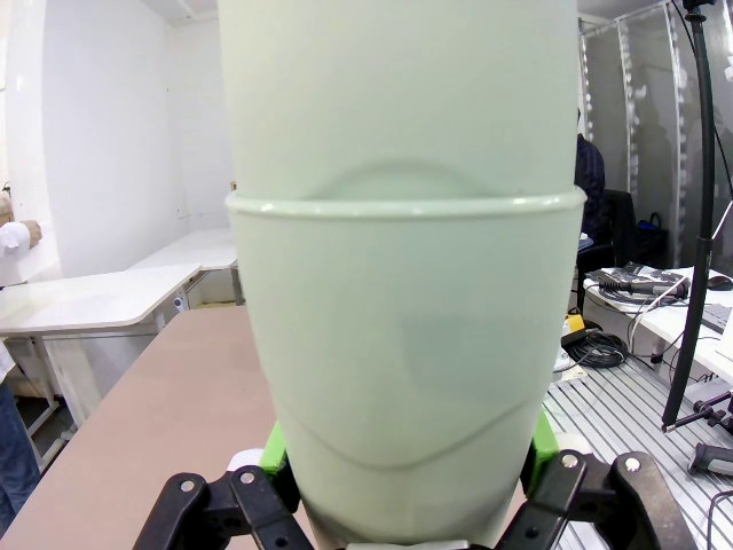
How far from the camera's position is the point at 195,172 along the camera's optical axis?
3143 mm

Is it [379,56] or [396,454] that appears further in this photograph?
[396,454]

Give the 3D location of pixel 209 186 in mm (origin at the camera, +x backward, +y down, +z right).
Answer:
(-3210, -800, -1312)

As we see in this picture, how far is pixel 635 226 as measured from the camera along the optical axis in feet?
7.470

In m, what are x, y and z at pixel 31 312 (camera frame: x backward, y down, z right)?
(-1.084, 0.100, -1.146)

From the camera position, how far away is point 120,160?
7.077 feet

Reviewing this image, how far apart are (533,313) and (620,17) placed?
4.084 m

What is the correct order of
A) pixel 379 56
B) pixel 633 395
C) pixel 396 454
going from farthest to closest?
pixel 633 395, pixel 396 454, pixel 379 56

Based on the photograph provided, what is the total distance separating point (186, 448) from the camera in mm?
479

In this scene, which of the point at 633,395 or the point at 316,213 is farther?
the point at 633,395

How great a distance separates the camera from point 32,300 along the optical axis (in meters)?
1.188

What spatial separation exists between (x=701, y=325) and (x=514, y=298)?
100.4 cm

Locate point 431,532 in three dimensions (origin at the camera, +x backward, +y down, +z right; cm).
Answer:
(-8.8, 6.1, 1.6)

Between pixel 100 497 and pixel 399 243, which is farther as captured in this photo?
pixel 100 497

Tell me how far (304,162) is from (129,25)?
9.979ft

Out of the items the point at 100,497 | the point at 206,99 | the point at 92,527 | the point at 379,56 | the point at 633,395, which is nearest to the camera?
the point at 379,56

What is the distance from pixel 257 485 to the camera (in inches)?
3.61

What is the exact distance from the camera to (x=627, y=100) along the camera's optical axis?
9.328 ft

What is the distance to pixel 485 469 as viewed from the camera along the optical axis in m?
0.083

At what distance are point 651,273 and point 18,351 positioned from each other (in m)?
3.054

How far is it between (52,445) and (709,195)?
2636 mm

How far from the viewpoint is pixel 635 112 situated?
2.774 m

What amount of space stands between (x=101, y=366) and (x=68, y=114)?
1.290 metres
